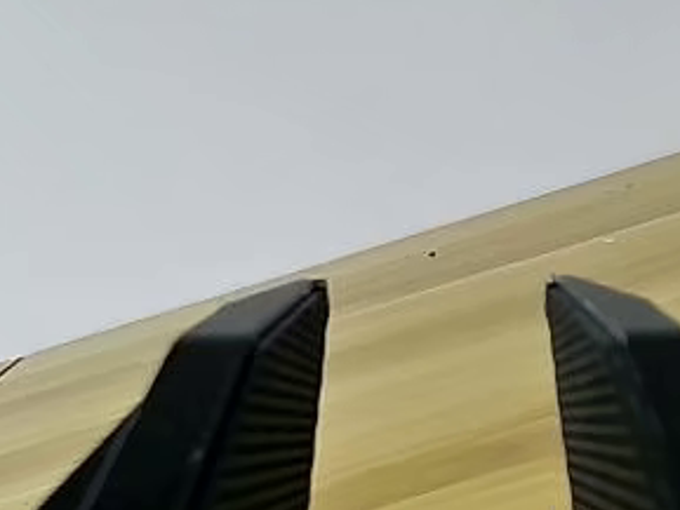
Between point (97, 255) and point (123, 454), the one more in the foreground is point (123, 454).
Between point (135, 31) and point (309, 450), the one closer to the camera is point (309, 450).
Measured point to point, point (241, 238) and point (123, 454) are 0.607 metres apart.
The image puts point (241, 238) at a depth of 0.666 metres.
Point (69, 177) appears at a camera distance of 0.653 metres.
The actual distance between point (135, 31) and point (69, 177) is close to 0.142 metres.
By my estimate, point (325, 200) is 0.652 metres from the camera.
